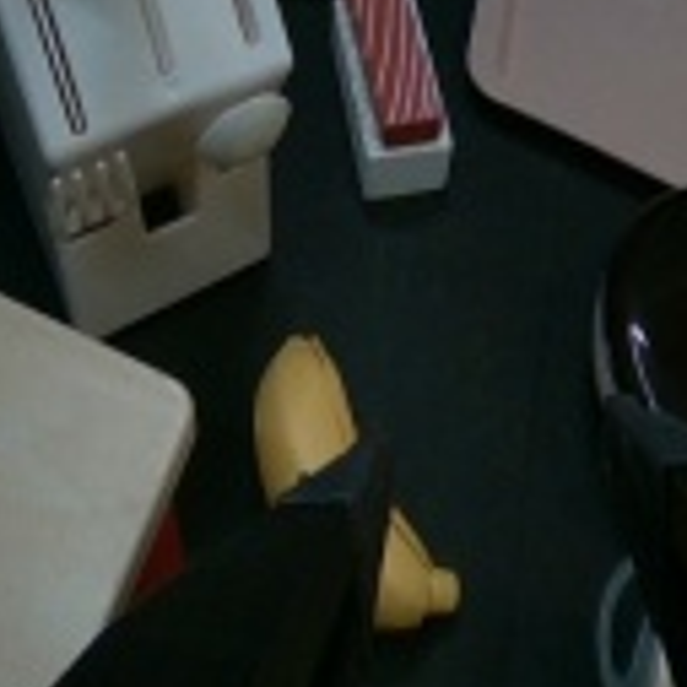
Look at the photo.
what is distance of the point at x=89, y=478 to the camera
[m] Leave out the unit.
0.205
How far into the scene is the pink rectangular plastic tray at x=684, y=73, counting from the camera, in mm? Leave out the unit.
408
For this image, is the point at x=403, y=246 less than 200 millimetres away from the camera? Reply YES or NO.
NO
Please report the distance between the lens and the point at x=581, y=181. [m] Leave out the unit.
0.376
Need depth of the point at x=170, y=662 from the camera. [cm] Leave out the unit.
6.5
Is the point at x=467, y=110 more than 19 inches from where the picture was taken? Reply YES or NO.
NO
